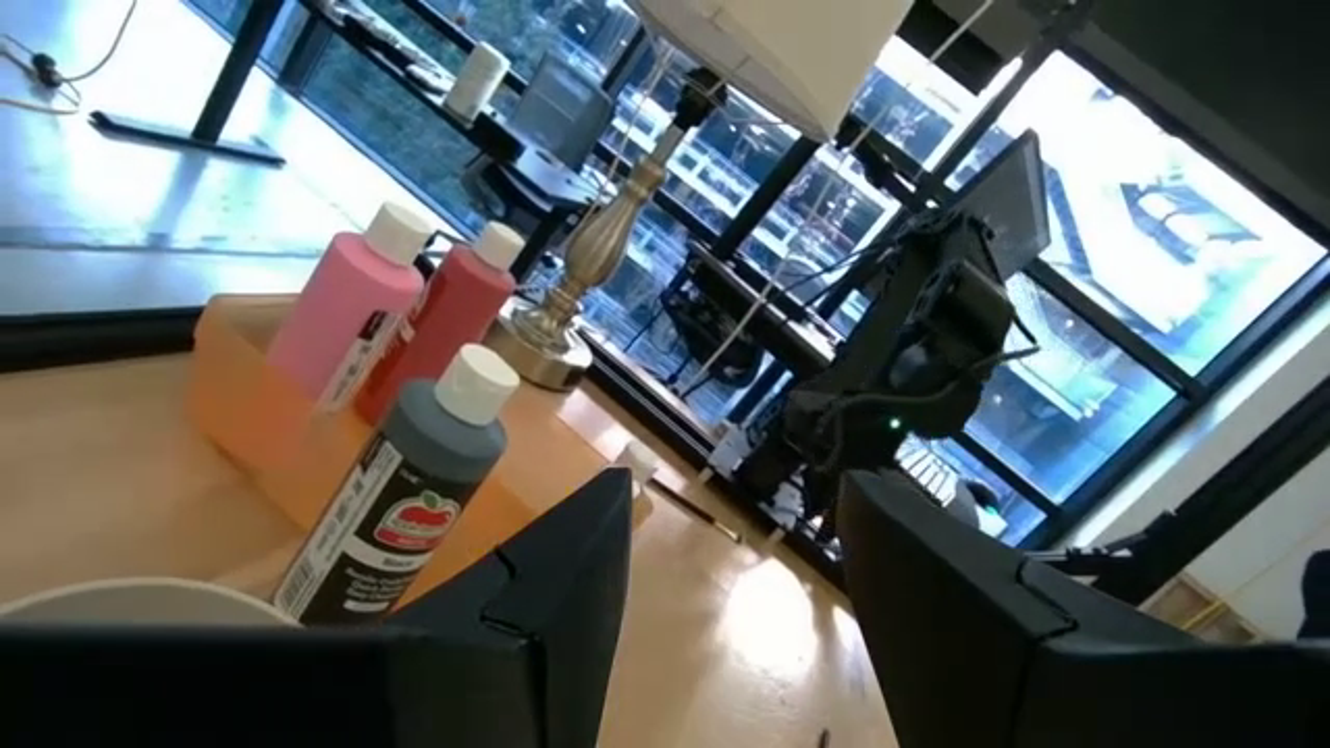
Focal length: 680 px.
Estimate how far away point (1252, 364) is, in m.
3.038
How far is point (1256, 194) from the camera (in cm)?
304.4
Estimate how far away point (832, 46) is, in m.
0.583
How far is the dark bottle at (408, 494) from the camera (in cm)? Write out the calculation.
Physical span ≈ 4.6 cm
Edge pixels: (357, 463), (454, 523)
Span in pixels = sqrt((454 - 357)^2 + (523 - 463)^2) = 114 px
Distance = focal length * physical span / span in pixels = 680 * 4.6 / 114 = 27.4 cm
